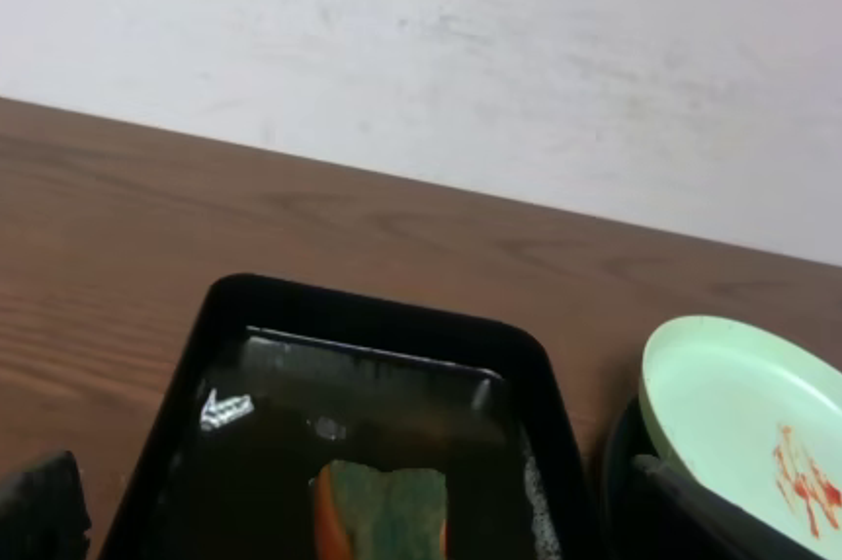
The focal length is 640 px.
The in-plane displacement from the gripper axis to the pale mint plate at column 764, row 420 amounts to 10 in to the right and 7 in down.
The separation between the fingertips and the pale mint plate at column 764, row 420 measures 15 in.
